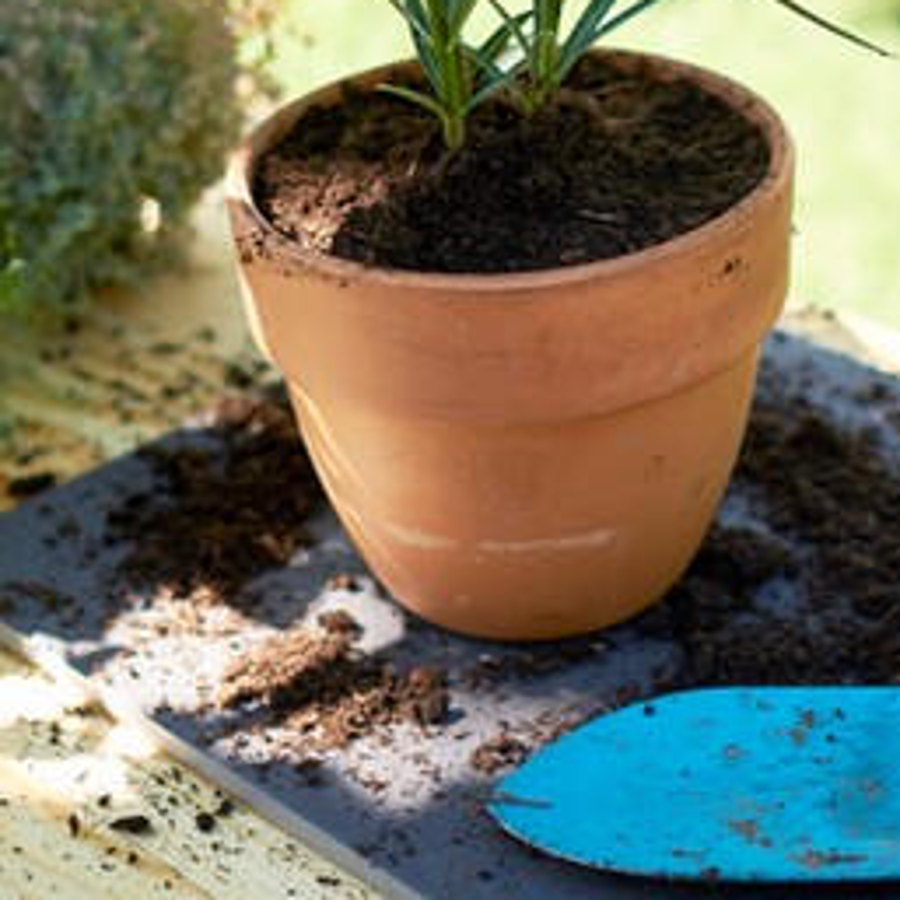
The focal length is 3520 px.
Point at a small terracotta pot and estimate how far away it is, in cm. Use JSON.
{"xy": [523, 397], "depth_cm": 93.6}
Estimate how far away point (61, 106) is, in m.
1.13
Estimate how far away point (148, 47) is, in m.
1.15
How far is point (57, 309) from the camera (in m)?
1.16
